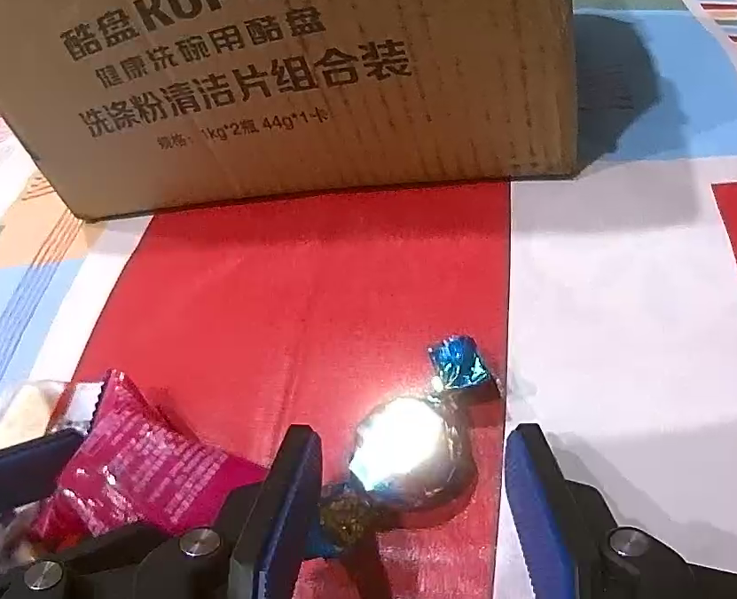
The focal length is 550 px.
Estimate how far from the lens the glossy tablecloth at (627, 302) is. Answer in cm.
Roughly 14.2 centimetres from the viewpoint.
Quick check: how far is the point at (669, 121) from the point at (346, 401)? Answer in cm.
About 16.0 centimetres, straight-line.
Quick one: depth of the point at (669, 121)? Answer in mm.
Looks like 181 millimetres.
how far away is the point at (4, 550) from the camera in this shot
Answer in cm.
13.2 centimetres or so.
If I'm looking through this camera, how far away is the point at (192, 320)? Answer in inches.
The camera is 7.4 inches from the point at (192, 320).
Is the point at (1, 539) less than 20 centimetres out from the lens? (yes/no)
yes
